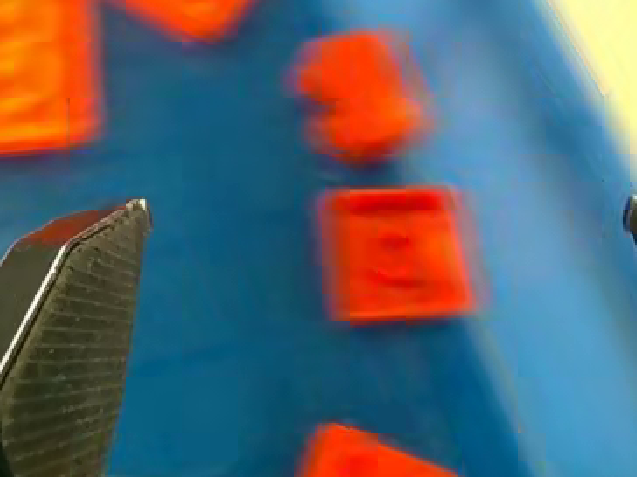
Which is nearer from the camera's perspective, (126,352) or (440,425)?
(126,352)

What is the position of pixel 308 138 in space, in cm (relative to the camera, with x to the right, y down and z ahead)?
(-0.2, -2.6, 17.6)

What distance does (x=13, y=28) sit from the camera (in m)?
0.162

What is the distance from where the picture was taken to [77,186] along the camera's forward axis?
0.160 metres

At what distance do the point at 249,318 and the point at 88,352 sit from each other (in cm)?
8.3

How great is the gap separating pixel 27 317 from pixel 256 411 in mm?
92

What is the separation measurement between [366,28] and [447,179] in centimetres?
4.9

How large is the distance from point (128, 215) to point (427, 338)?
0.092m

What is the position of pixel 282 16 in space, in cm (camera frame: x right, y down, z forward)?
(-1.0, -6.1, 18.6)

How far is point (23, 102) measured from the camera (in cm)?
15.7

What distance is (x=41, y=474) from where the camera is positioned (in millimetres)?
65

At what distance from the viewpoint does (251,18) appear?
185 millimetres

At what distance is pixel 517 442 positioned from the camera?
0.521 feet

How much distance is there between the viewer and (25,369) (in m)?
0.062

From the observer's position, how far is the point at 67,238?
7.6cm

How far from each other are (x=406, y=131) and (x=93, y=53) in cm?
8.3

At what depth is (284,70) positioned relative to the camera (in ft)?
0.594

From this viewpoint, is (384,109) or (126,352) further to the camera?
(384,109)

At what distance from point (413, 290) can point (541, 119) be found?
6.6 centimetres

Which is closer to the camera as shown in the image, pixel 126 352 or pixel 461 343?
pixel 126 352

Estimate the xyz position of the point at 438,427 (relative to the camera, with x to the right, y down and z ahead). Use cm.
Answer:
(2.6, 4.2, 15.8)
